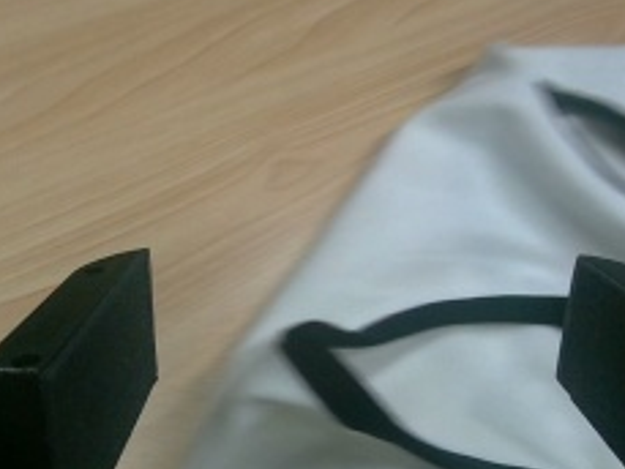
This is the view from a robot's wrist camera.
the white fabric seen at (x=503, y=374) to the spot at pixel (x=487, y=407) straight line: 1.2 cm
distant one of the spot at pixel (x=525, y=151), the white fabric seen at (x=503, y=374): the spot at pixel (x=525, y=151)
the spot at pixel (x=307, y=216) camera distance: 18.7 cm
